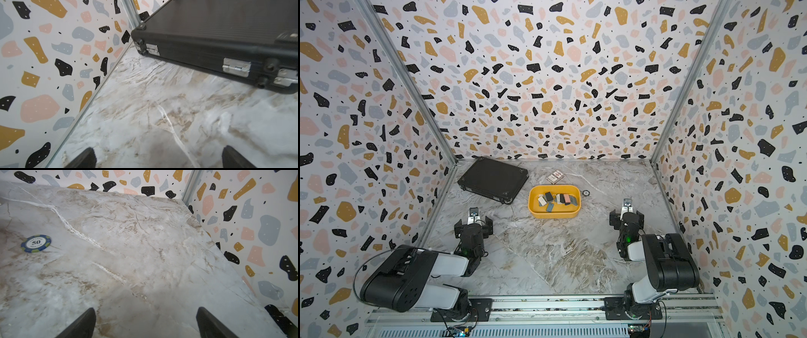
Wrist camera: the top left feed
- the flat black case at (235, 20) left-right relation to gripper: right
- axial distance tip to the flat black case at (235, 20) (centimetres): 15
